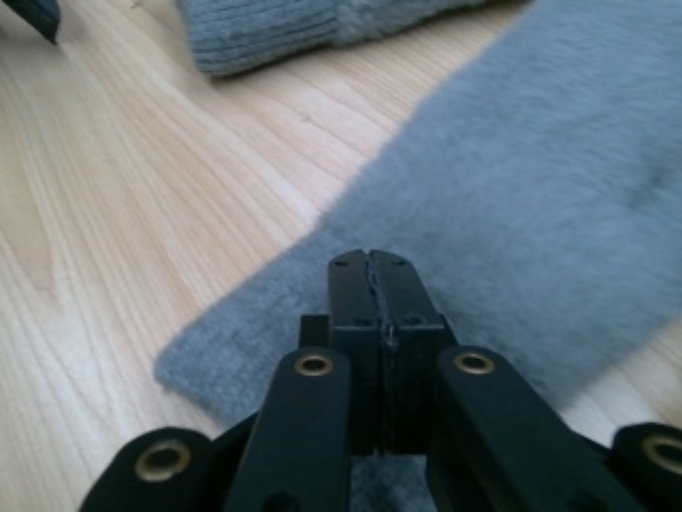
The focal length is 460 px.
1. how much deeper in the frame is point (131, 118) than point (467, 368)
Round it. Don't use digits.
twelve centimetres
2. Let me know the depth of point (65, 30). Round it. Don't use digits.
twenty-two centimetres
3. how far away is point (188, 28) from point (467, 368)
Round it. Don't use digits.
seventeen centimetres
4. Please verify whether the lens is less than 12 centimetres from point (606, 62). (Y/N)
N
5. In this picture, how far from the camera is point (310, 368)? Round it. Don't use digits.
seven centimetres
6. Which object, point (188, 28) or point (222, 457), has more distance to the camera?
point (188, 28)
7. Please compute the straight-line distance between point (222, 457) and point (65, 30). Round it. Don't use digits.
twenty-four centimetres
